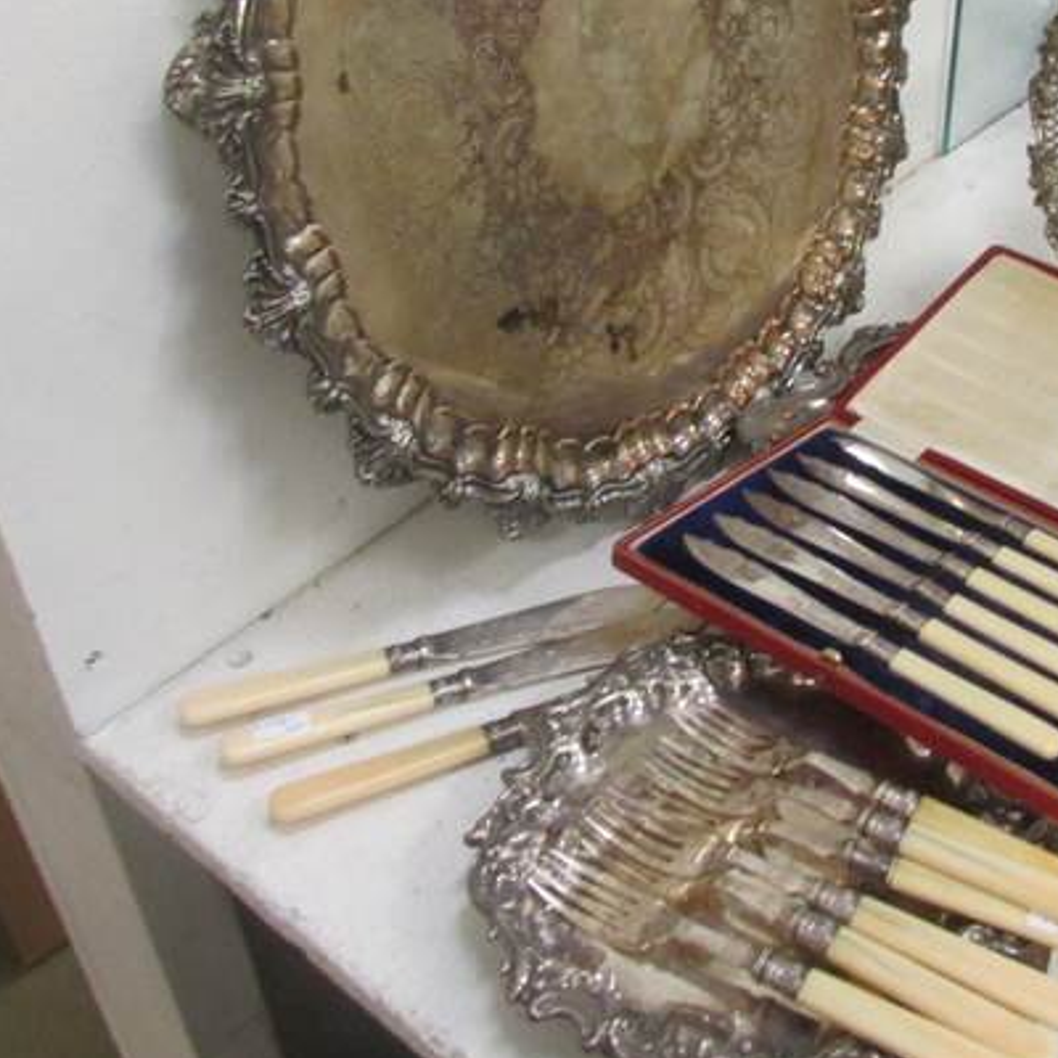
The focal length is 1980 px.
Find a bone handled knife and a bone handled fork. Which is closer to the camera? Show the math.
Bone handled knife: at (416, 654), depth: about 79.5 cm
Bone handled fork: at (842, 927), depth: about 66.7 cm
Compare the depths: 66.7 < 79.5
Closer to the camera: bone handled fork
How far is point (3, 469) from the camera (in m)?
0.701
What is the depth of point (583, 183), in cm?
80.1
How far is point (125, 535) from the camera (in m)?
0.750
